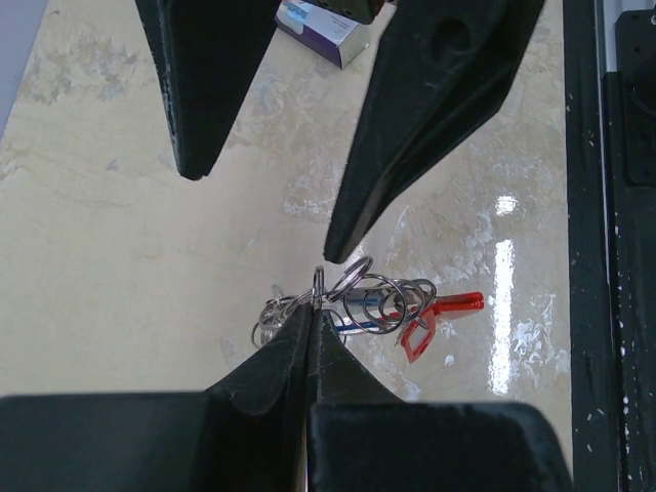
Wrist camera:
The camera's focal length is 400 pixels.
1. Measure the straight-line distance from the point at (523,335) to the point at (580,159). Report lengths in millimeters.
193 millimeters.
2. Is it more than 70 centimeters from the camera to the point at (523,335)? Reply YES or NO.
NO.
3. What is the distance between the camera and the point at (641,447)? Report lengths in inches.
13.2 inches.
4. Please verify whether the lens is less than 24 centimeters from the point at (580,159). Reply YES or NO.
NO.
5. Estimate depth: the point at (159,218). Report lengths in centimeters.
46.5 centimeters.
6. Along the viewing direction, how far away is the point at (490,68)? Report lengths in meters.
0.097 meters.
